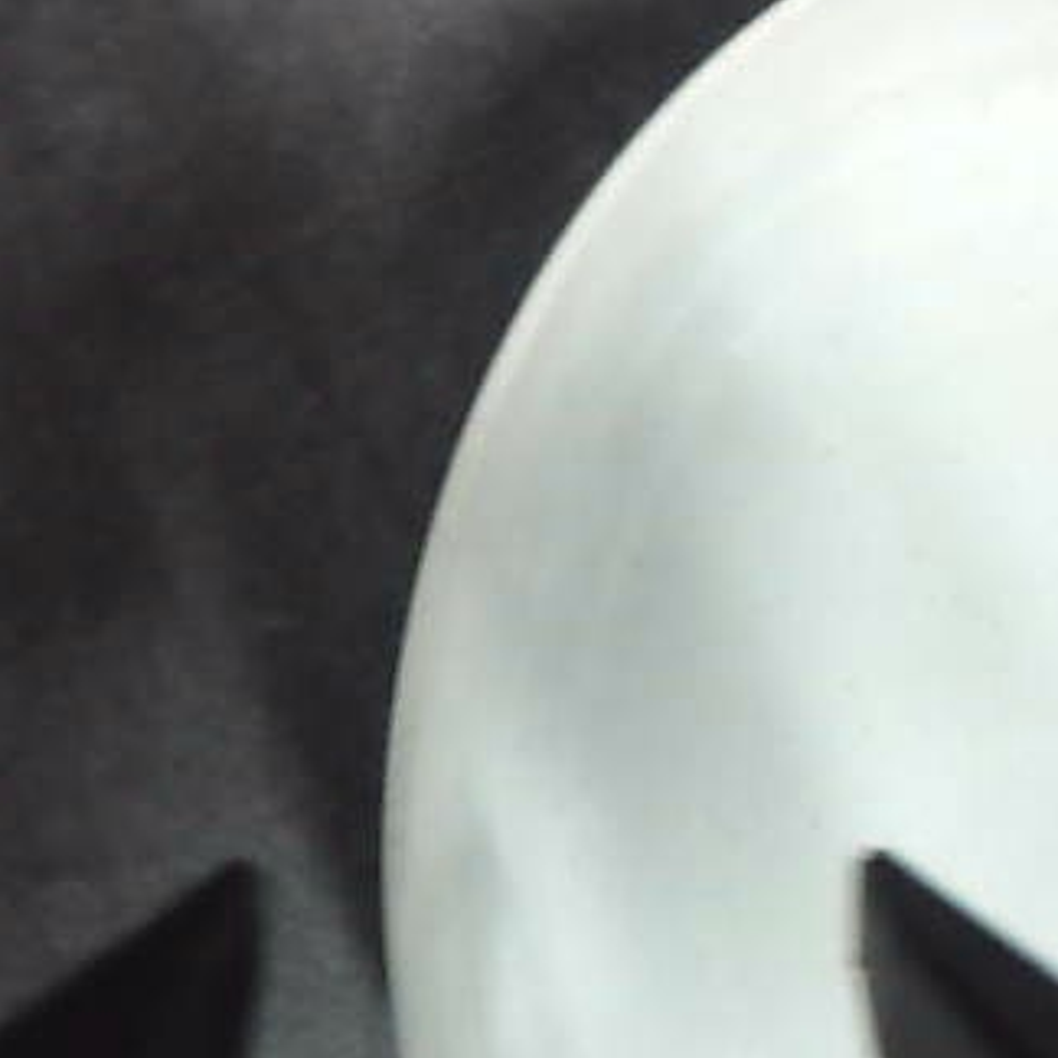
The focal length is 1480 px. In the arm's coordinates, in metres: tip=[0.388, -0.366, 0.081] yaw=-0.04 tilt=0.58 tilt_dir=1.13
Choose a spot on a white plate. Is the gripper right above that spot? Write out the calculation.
White plate: pixel (1030, 579)
Where the gripper would land: (498, 880)
Error right in the image ≈ 0.073 m
Error up in the image ≈ 0.036 m
Image right, in the arm's axes = (cos(yaw), sin(yaw)) = (cos(-0.04), sin(-0.04)) = (0.999, -0.040)
Image up, in the arm's axes = (-sin(yaw), cos(yaw)) = (0.040, 0.999)
Move = error right × image right + error up × image up = 0.073 × (0.999, -0.040) + 0.036 × (0.040, 0.999) = (0.074, 0.033) m
Target = tip + move = (0.388, -0.366) + (0.074, 0.033) = (0.462, -0.333) m
Length of the move = √(0.074² + 0.033²) = 0.081 m
Lined up (within 0.02 m)? 0.081 ≥ 0.02, so no
